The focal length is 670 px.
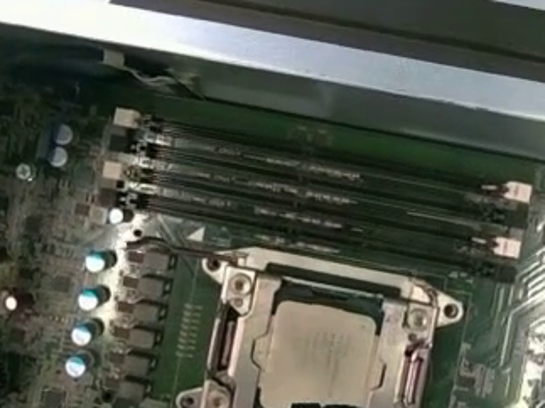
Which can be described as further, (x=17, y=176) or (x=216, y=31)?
(x=17, y=176)

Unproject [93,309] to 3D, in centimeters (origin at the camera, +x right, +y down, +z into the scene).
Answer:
(-7.2, 4.2, 27.2)

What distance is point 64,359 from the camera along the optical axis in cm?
27.3

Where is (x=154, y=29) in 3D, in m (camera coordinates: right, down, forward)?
(-0.021, -0.031, 0.117)

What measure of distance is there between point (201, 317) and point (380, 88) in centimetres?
17.4

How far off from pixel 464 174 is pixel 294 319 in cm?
8.7

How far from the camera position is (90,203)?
10.69 inches

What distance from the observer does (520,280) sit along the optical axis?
26.2 centimetres

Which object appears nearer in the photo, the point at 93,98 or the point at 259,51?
the point at 259,51

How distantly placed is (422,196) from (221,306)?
89 millimetres

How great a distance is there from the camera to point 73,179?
0.272m

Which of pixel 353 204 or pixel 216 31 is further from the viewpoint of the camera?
pixel 353 204

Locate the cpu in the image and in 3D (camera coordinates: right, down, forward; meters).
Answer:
[324, 358], at (0.020, 0.059, 0.259)

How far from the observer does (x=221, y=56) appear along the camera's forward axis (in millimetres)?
116

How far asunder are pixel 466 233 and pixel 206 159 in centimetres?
10.6

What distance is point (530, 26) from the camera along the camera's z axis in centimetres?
11.1

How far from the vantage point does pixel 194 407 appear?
0.269 meters

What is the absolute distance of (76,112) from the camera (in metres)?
0.271
